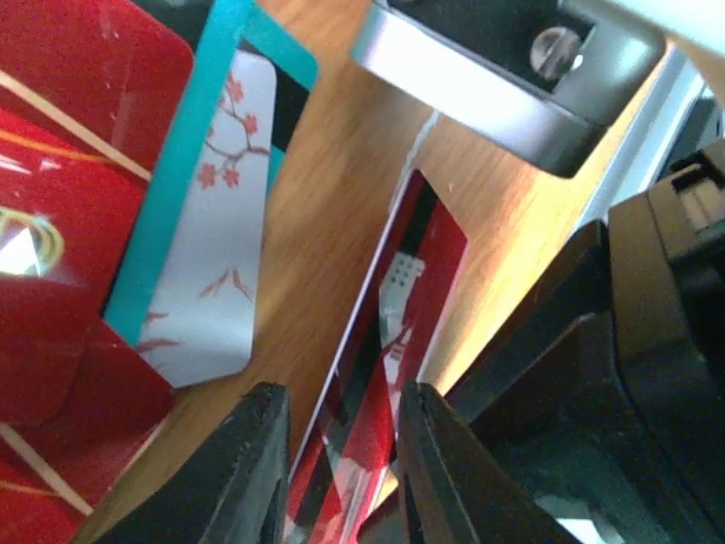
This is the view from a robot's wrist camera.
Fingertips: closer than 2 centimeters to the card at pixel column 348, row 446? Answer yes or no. No
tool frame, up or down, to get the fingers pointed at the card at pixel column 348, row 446 Down
